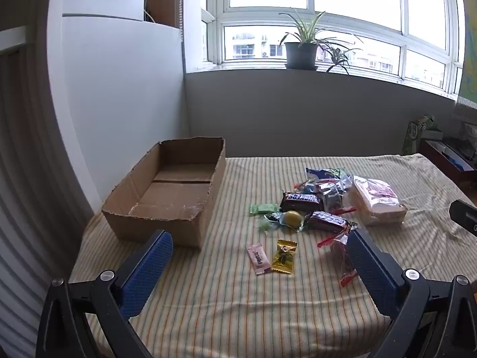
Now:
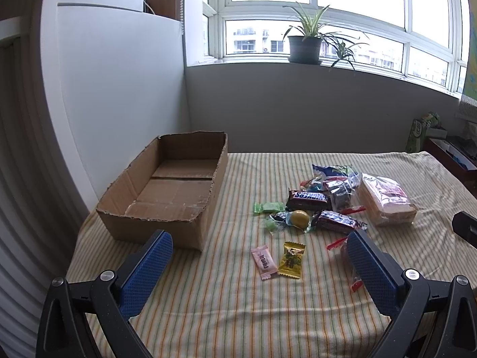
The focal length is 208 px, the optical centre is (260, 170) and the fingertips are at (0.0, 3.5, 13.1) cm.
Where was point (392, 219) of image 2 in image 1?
[382, 219]
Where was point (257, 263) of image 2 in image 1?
[252, 259]
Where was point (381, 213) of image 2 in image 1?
[371, 213]
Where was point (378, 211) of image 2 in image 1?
[368, 211]
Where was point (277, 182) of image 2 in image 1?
[272, 184]
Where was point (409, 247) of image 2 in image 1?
[398, 246]
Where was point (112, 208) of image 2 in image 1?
[116, 209]
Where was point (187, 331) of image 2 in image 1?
[186, 322]
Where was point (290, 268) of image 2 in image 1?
[283, 264]
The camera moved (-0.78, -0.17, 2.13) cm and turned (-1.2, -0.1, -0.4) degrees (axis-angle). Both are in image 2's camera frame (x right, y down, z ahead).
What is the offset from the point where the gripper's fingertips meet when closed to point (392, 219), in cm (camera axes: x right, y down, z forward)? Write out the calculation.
In image 1: (382, 219)
Lens distortion: too large to triangulate
Depth by eye ≈ 26.1 cm
Right of the camera ≈ 19.9 cm
Down from the camera ≈ 7.4 cm
Offset = (right, down, depth) − fingertips = (19.9, 7.4, 26.1) − (0.0, 3.5, 13.1) = (19.9, 3.9, 13.0) cm
Between the fingers? no
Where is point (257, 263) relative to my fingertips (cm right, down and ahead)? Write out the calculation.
In image 1: (252, 259)
Lens distortion: small
Without the rotation = (252, 259) rotated by (1.2, 0.1, 0.4) degrees = (252, 254)
Disparity in y = 254 − 263 = -9 px, too small to triangulate
Depth by eye ≈ 23.6 cm
Right of the camera ≈ -0.4 cm
Down from the camera ≈ 11.4 cm
Offset = (right, down, depth) − fingertips = (-0.4, 11.4, 23.6) − (0.0, 3.5, 13.1) = (-0.4, 7.9, 10.5) cm
Between the fingers? no
